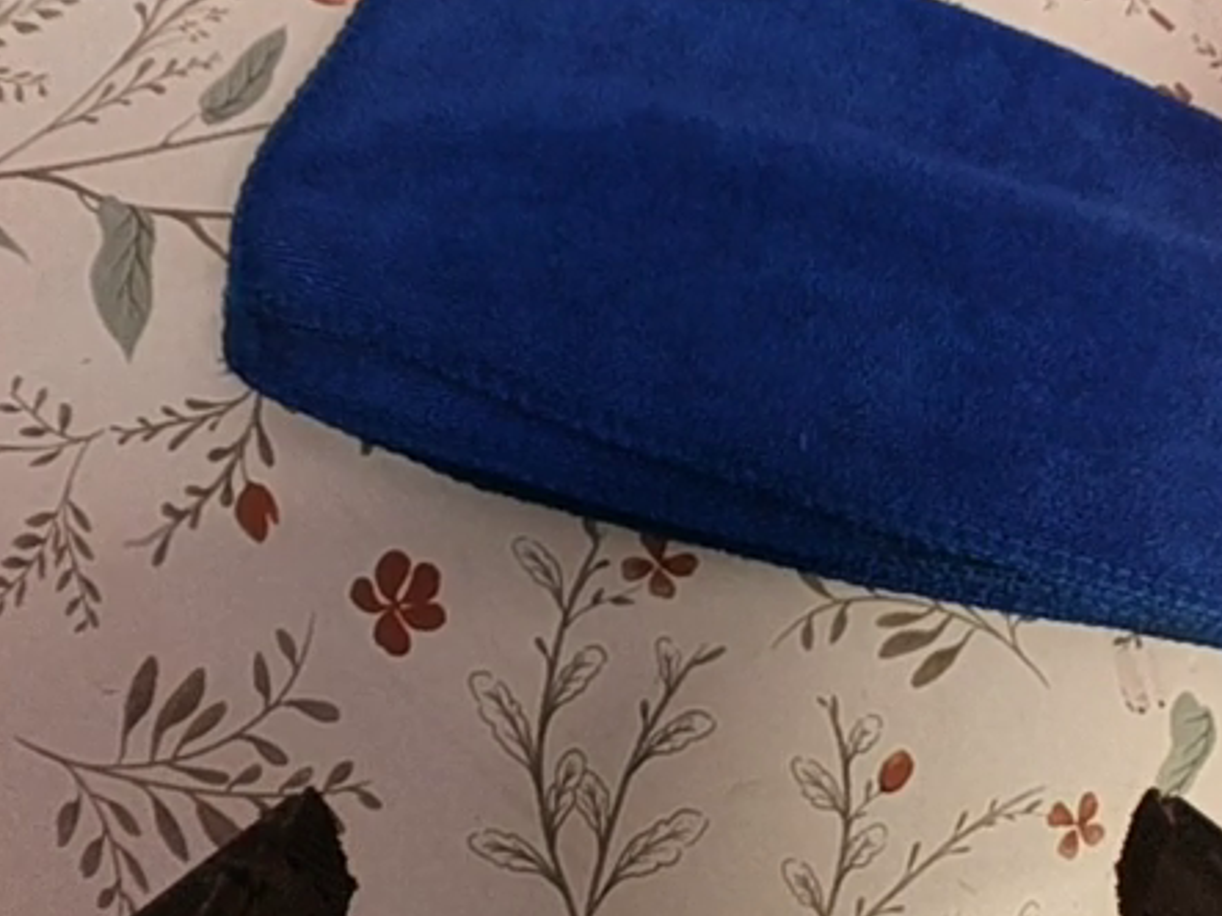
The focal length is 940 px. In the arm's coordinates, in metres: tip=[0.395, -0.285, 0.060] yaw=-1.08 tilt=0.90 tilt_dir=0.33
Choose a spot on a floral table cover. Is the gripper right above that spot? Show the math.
Floral table cover: pixel (679, 801)
Going straight down, the gripper lands at: (669, 840)
Error right in the picture ≈ 0.002 m
Error up in the picture ≈ 0.007 m
Picture right, in the arm's axes = (cos(yaw), sin(yaw)) = (cos(-1.08), sin(-1.08)) = (0.471, -0.882)
Picture up, in the arm's axes = (-sin(yaw), cos(yaw)) = (0.882, 0.471)
Move = error right × picture right + error up × picture up = 0.002 × (0.471, -0.882) + 0.007 × (0.882, 0.471) = (0.007, 0.002) m
New position = tip + move = (0.395, -0.285) + (0.007, 0.002) = (0.402, -0.283) m
Length of the move = √(0.007² + 0.002²) = 0.007 m
Lined up (within 0.02 m)? 0.007 < 0.02, so yes
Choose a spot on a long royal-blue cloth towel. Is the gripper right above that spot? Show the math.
Long royal-blue cloth towel: pixel (663, 222)
Going straight down, the gripper lands at: (669, 840)
Error right in the picture ≈ -0.004 m
Error up in the picture ≈ 0.111 m
Picture right, in the arm's axes = (cos(yaw), sin(yaw)) = (cos(-1.08), sin(-1.08)) = (0.471, -0.882)
Picture up, in the arm's axes = (-sin(yaw), cos(yaw)) = (0.882, 0.471)
Move = error right × picture right + error up × picture up = -0.004 × (0.471, -0.882) + 0.111 × (0.882, 0.471) = (0.096, 0.056) m
New position = tip + move = (0.395, -0.285) + (0.096, 0.056) = (0.491, -0.229) m
Length of the move = √(0.096² + 0.056²) = 0.111 m
Lined up (within 0.02 m)? 0.111 ≥ 0.02, so no
